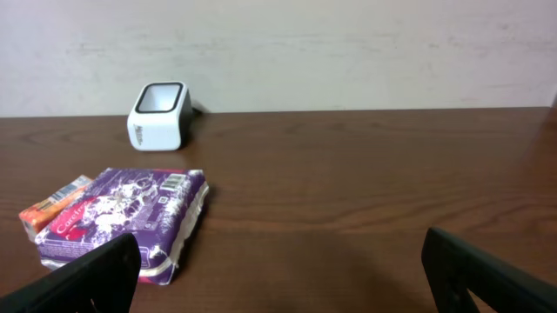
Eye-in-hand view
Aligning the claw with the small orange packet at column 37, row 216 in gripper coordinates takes 24 centimeters left and 10 centimeters down.
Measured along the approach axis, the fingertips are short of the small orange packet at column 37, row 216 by 16 centimeters.
